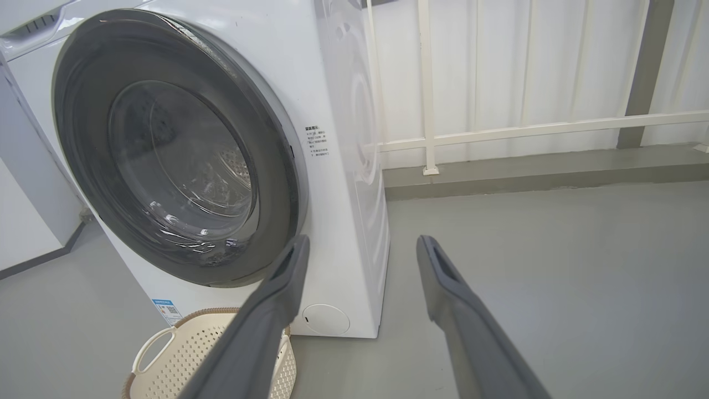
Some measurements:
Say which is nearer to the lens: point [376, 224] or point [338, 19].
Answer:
point [338, 19]
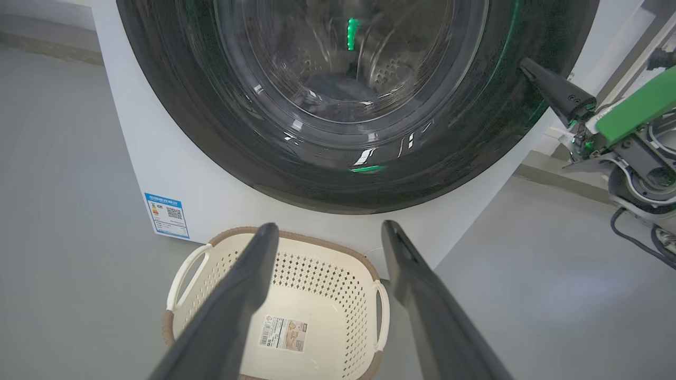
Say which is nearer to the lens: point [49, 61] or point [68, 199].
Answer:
point [68, 199]
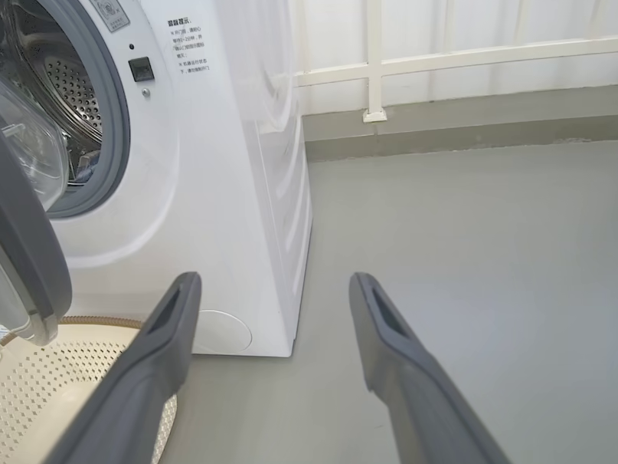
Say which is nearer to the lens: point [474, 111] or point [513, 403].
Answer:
point [513, 403]
